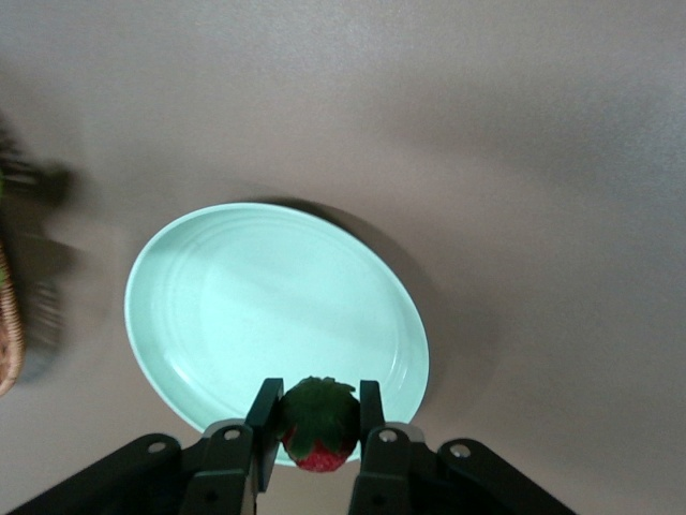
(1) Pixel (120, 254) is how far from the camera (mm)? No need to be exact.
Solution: About 286 mm.
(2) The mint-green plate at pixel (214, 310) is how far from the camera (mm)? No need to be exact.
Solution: About 285 mm.
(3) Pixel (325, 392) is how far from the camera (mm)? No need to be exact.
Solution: About 140 mm.
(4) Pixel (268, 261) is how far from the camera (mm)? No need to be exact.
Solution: About 261 mm.
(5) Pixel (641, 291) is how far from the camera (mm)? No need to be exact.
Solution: About 229 mm.
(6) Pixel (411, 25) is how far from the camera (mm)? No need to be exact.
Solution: About 197 mm.
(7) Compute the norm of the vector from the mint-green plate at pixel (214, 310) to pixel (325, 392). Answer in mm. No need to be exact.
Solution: About 167 mm.
